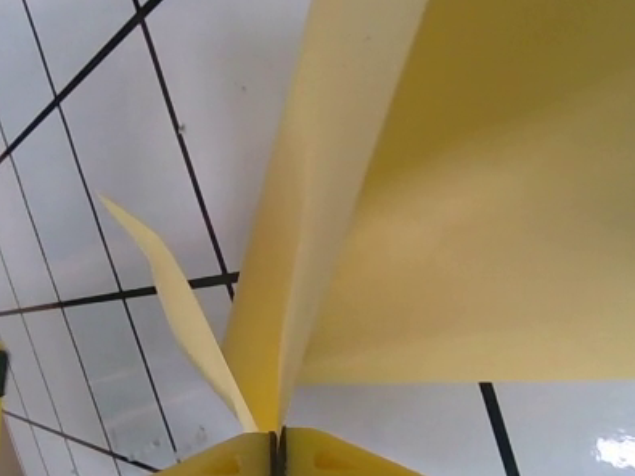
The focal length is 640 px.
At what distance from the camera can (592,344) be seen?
0.134 meters

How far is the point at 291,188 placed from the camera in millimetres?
188

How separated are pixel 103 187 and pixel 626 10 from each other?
23.3 centimetres

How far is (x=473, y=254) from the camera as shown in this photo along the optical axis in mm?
145

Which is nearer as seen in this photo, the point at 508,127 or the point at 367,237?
the point at 508,127

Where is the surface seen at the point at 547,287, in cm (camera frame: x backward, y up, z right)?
(-13.6, -1.0, 4.8)

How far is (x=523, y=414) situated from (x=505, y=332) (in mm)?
21

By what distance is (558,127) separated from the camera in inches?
4.82

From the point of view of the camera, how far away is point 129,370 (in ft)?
1.077

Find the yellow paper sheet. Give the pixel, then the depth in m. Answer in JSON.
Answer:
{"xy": [523, 129], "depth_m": 0.127}

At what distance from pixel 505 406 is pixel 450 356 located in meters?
0.017

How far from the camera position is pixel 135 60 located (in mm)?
234

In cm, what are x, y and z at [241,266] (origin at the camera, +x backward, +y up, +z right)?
(-22.1, -1.0, -2.7)

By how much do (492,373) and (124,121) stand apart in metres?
0.175

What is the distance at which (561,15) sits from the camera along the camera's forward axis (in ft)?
0.379

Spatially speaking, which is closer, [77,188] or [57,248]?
[77,188]

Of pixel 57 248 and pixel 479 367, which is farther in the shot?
pixel 57 248

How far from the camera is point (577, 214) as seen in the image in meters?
0.126
